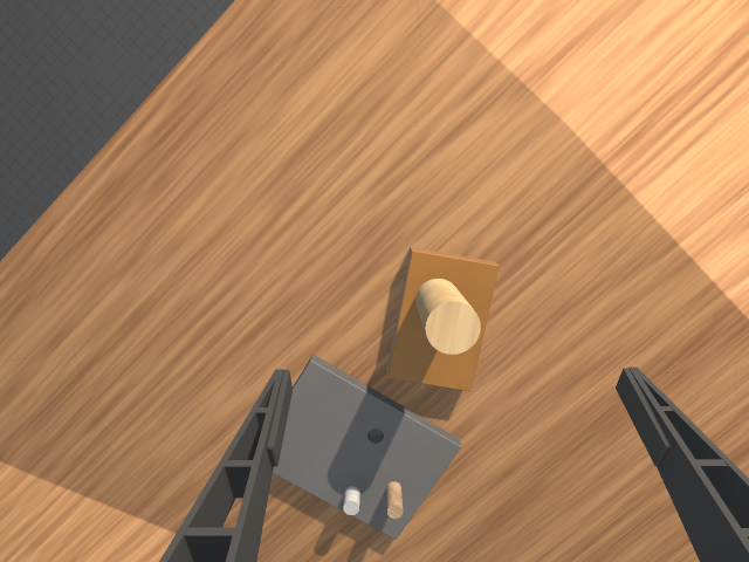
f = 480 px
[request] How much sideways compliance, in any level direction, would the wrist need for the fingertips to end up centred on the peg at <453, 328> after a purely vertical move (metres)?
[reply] 0.008
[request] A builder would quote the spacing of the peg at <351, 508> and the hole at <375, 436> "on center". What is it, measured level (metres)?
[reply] 0.036
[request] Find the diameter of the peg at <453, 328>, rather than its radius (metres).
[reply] 0.022
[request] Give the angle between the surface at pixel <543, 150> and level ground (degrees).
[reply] 0
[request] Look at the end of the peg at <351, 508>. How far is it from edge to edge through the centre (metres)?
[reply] 0.008
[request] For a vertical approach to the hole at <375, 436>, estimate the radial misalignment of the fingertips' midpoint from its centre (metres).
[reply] 0.074
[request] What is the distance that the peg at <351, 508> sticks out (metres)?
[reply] 0.012
